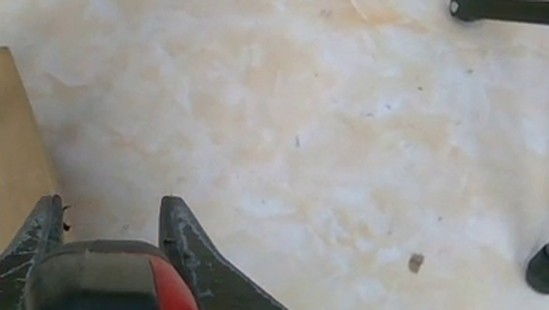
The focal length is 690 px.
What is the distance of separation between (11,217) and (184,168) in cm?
15.0

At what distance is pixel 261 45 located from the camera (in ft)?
1.31

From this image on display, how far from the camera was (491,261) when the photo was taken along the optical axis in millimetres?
382

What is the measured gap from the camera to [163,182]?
36.1cm

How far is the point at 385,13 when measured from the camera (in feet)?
1.38

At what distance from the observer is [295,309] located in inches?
13.94

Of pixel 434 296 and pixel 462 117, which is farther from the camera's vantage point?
pixel 462 117

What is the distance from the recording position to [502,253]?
38.5 centimetres

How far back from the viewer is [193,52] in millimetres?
389

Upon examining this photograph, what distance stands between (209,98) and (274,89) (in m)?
0.04

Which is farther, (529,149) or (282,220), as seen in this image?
(529,149)

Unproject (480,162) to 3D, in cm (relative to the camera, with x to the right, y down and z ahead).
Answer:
(10.9, 0.3, 40.0)

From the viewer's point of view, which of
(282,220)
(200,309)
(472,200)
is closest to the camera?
(200,309)

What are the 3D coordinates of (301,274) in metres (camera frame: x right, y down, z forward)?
(0.012, 0.060, 0.361)

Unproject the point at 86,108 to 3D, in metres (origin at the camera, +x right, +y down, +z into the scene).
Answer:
(-0.104, -0.025, 0.366)

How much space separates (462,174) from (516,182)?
0.095 feet

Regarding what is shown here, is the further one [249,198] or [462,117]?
[462,117]

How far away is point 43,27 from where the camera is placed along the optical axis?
37.6cm

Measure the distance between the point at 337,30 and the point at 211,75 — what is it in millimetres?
81

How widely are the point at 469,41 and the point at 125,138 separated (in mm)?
209

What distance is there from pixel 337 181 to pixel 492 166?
0.09 metres

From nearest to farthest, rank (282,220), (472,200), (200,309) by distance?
1. (200,309)
2. (282,220)
3. (472,200)

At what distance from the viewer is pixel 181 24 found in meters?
0.39
